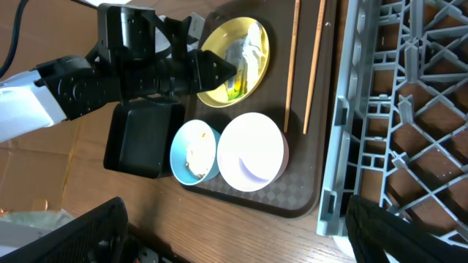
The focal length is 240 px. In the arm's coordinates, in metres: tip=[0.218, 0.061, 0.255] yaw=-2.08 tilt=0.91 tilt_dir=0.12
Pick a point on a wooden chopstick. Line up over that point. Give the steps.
Wooden chopstick: at (316, 51)
Where the gripper would land: (359, 202)
Gap right in the image ≈ -0.032 m
Gap up in the image ≈ 0.224 m
Image right, in the arm's axes = (cos(yaw), sin(yaw)) = (cos(-2.08), sin(-2.08)) = (-0.487, -0.873)
Image up, in the arm's axes = (-sin(yaw), cos(yaw)) = (0.873, -0.487)
Move = gap right · image right + gap up · image up = -0.032 · (-0.487, -0.873) + 0.224 · (0.873, -0.487) = (0.211, -0.081) m
New position = tip + move = (0.218, 0.061) + (0.211, -0.081) = (0.429, -0.020) m
Length of the move = √(0.211² + (-0.081)²) = 0.226 m
Lined up before the move (within 0.02 m)? 0.226 ≥ 0.02, so no
